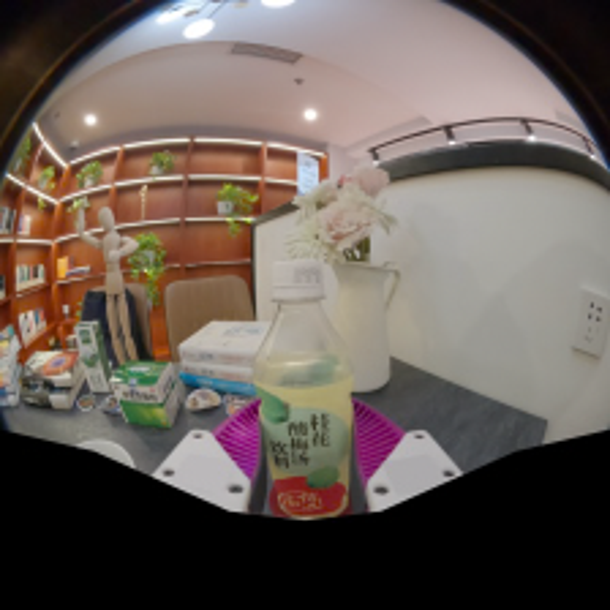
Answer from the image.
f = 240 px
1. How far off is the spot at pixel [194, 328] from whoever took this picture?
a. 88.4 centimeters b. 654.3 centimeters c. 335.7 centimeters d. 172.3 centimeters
a.
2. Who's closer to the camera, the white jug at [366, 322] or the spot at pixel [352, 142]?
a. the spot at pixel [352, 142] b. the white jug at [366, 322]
b.
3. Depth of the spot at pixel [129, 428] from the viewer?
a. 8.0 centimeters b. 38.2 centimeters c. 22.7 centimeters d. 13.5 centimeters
c.
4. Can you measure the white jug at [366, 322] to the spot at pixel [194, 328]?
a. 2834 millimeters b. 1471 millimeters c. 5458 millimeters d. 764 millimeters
d.
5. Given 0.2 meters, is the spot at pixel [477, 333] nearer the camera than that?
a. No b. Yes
a.
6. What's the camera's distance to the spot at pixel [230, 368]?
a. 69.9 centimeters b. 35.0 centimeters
b.
